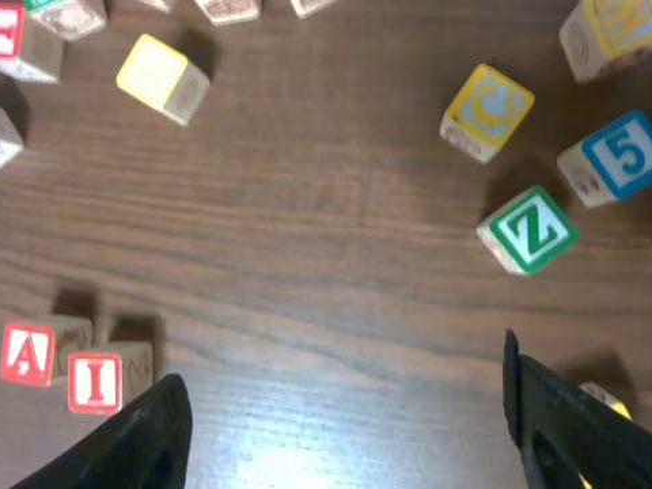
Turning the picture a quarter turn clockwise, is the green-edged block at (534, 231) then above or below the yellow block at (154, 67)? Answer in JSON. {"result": "below"}
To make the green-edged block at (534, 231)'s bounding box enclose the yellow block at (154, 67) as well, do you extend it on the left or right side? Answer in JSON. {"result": "left"}
